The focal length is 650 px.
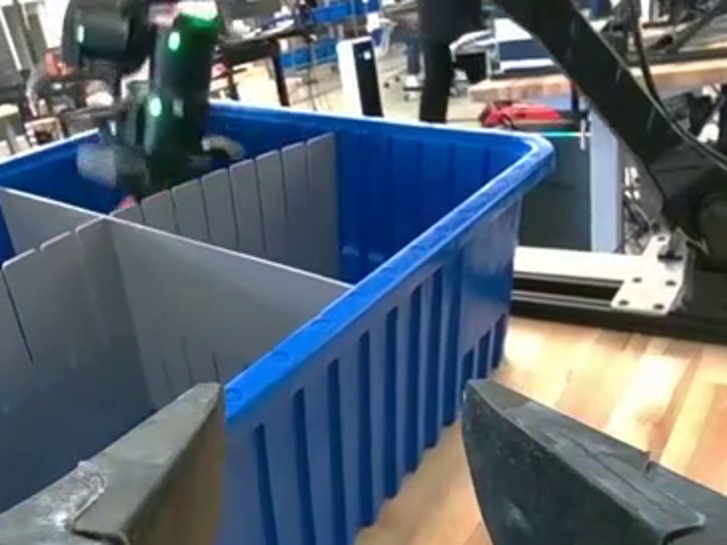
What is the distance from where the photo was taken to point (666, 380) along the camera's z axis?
22.46 inches

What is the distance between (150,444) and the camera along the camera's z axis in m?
0.077

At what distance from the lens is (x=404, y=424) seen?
0.433 m

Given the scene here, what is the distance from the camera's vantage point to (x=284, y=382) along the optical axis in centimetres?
28.1

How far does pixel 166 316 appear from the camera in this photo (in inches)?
18.48

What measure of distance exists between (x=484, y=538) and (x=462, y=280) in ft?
0.564

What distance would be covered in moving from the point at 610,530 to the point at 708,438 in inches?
19.53

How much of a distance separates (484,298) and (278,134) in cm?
28.3

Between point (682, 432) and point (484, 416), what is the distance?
0.476 meters

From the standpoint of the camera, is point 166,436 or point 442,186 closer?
point 166,436

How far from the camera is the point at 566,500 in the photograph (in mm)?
77

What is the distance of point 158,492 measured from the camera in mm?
65

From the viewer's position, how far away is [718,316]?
1.993 ft

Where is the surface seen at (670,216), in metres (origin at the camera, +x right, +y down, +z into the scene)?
(0.255, -0.046, 0.573)

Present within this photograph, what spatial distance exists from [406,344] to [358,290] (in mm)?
76

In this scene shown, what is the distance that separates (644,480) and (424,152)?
51.5cm

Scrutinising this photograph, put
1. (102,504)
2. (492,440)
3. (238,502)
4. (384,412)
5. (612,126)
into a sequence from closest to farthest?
1. (102,504)
2. (492,440)
3. (238,502)
4. (384,412)
5. (612,126)

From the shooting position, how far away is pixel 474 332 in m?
0.497

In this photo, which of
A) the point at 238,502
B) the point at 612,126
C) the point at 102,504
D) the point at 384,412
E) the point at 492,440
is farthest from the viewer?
the point at 612,126

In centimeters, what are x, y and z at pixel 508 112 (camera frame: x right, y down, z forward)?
(49.5, -55.3, 233.8)

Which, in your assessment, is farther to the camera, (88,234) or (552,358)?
(552,358)

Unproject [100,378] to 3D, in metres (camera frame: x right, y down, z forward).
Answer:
(-0.201, 0.081, 0.473)

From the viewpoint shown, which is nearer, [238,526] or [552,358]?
[238,526]
